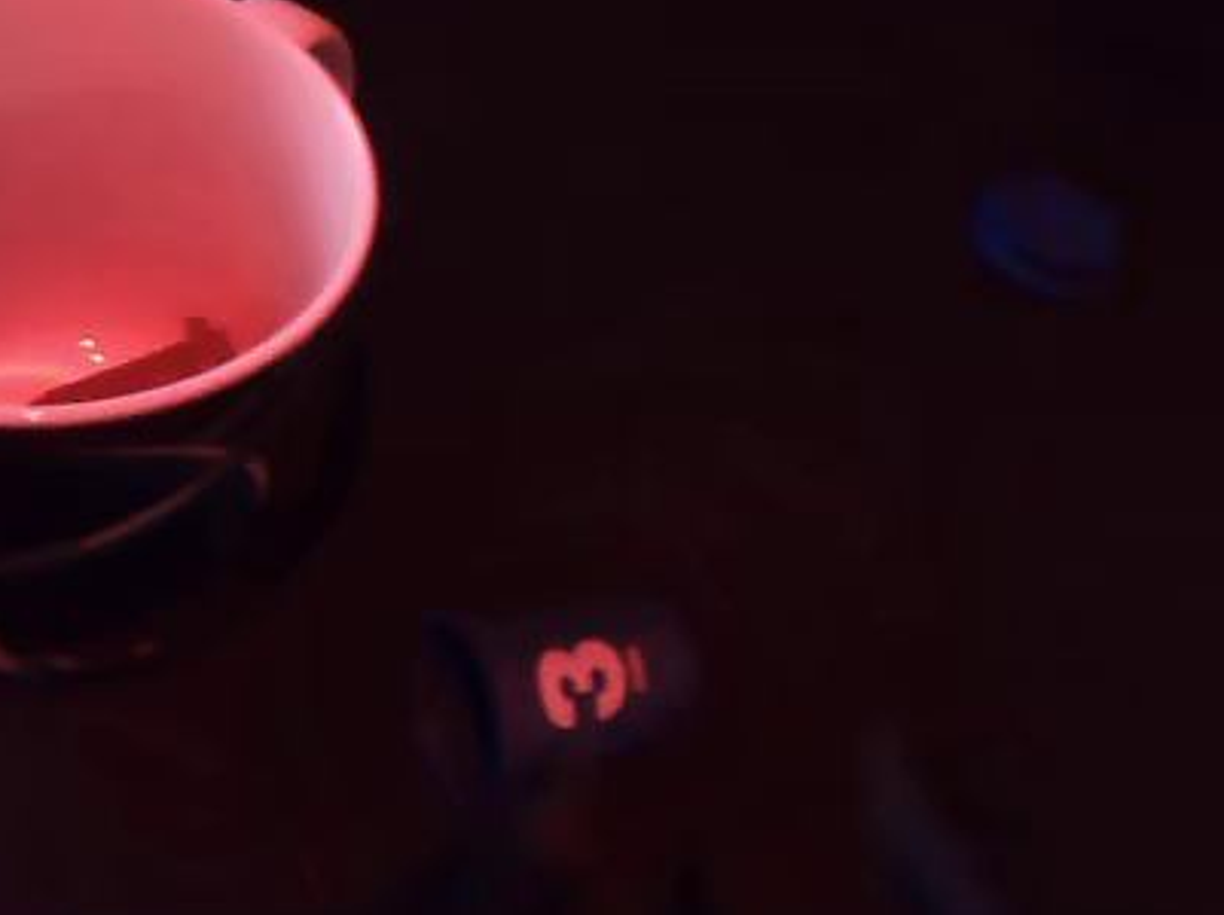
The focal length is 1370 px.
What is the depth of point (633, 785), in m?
0.224
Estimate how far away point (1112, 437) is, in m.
0.296
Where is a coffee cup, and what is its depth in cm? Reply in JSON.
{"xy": [25, 193], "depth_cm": 21.1}
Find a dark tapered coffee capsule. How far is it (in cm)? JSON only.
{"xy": [557, 687], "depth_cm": 20.7}
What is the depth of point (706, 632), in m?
0.244
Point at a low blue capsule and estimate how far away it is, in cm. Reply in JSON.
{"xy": [1048, 239], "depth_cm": 32.7}
